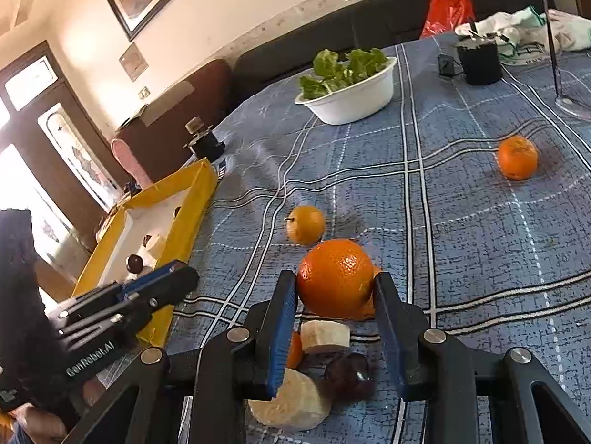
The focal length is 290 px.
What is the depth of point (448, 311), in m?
0.155
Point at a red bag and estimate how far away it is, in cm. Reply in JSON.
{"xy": [451, 8], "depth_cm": 75.5}
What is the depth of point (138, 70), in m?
1.989
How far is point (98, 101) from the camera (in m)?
2.296
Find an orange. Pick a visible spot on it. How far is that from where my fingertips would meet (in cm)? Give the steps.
Where the fingertips would meet: pixel (334, 284), depth ≈ 12.9 cm
Orange: pixel (335, 275), depth ≈ 11.3 cm
Forward = object depth − fingertip depth = 11.3 − 12.9 = -1.6 cm
Right of the fingertips ≈ 0.0 cm
Down from the fingertips ≈ -0.8 cm
Total distance = √(forward² + right² + down²) = √((-1.6)² + 0.0² + (-0.8)²) = 1.8 cm
